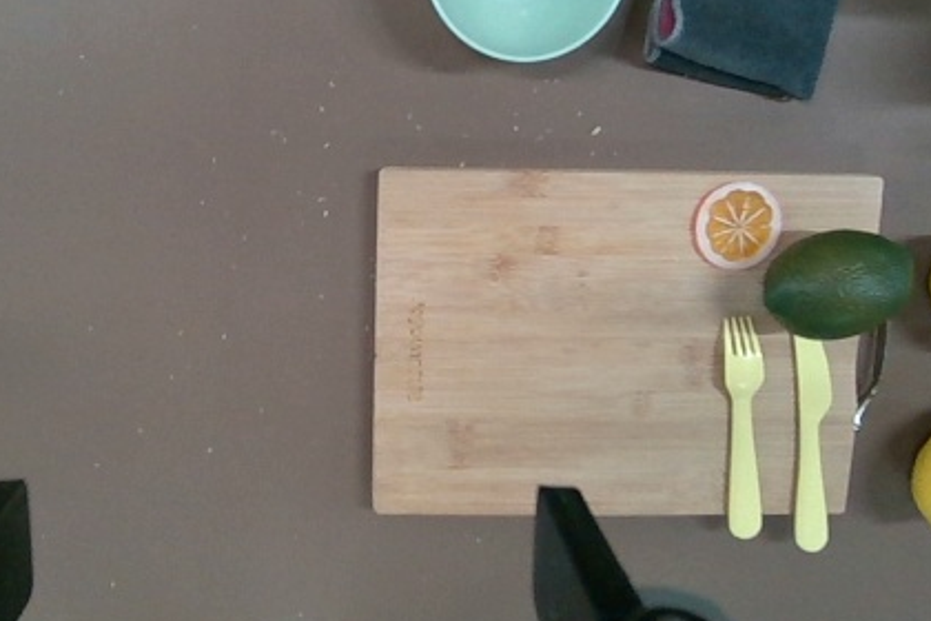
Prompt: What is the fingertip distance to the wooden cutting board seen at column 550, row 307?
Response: That's about 424mm.

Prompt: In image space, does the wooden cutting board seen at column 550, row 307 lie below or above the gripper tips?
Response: In the picture, the wooden cutting board seen at column 550, row 307 is above the gripper tips.

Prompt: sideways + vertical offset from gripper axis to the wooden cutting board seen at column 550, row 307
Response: You'd move 148mm right and 60mm down.

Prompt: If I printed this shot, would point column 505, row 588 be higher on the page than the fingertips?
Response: No.

